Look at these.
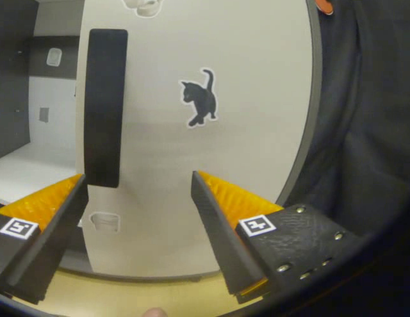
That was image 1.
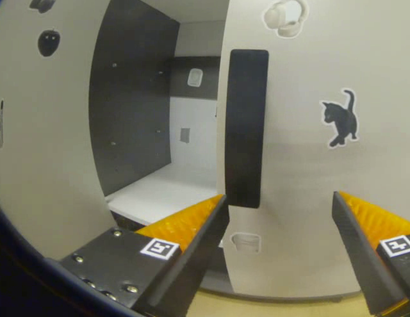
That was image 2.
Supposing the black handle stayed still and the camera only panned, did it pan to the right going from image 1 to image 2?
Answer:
no
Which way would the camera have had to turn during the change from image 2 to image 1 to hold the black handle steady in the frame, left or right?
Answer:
left
